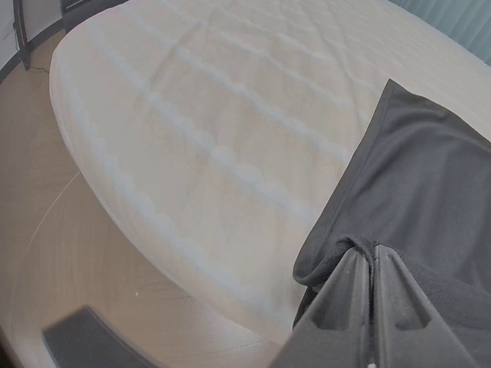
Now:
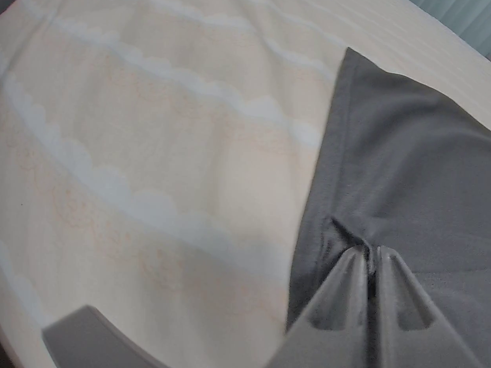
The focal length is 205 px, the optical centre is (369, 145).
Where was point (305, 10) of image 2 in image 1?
[367, 54]
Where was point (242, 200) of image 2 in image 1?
[333, 131]
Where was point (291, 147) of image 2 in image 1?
[355, 119]
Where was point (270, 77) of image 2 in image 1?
[347, 89]
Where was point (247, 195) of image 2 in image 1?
[335, 130]
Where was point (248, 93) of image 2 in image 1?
[337, 94]
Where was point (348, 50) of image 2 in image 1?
[389, 81]
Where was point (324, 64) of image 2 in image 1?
[375, 87]
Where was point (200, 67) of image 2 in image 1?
[314, 79]
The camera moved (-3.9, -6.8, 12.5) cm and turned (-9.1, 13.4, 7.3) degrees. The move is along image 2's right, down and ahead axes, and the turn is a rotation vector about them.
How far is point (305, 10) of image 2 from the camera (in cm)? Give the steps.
Same point in image 1: (367, 54)
Lens distortion: too large to triangulate
Depth by eye: about 23.0 cm
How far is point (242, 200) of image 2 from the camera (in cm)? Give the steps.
Same point in image 1: (333, 131)
Lens distortion: too large to triangulate
Depth by eye: about 8.3 cm
